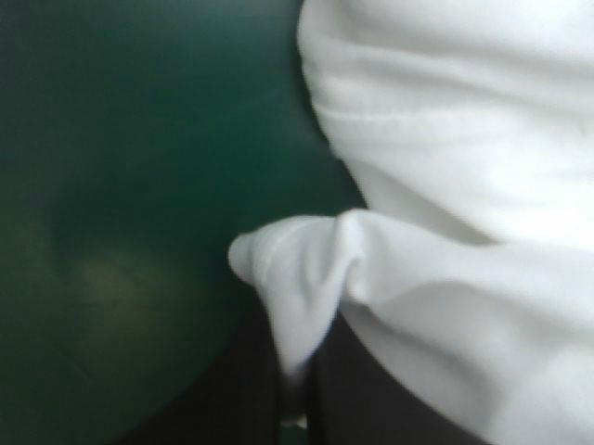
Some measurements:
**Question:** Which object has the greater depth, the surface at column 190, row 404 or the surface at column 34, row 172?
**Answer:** Of the surface at column 190, row 404 and the surface at column 34, row 172, the one sitting further away is the surface at column 34, row 172.

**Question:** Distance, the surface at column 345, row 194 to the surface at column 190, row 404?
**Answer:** Measured in 3D, the distance from the surface at column 345, row 194 to the surface at column 190, row 404 is 5.8cm.

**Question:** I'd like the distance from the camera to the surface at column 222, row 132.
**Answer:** In this image, the depth of the surface at column 222, row 132 is roughly 10.5cm.

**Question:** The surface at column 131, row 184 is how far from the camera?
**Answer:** The surface at column 131, row 184 appears at a camera distance of 10.8cm.

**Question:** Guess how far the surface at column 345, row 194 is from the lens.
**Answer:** The distance from the camera to the surface at column 345, row 194 is 10.9cm.

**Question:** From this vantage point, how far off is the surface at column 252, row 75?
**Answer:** By my estimate, the surface at column 252, row 75 is 10.2cm from the camera.

